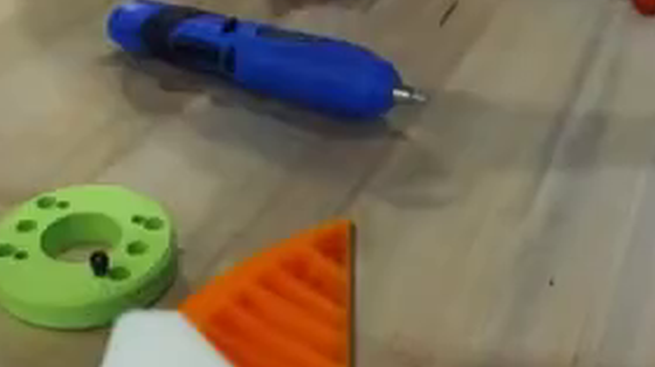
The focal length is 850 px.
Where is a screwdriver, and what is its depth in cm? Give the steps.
Location: (302, 68)
Edge pixels: (113, 13), (420, 102)
Apparent span = sqrt((420 - 113)**2 + (102 - 13)**2) = 320 px
True span ~ 21.7 cm
Distance from the camera = focal length * true span / apparent span = 850 * 21.7 / 320 = 57.6 cm
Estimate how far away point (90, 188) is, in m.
0.438
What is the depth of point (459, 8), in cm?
69.5
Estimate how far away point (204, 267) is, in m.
0.425
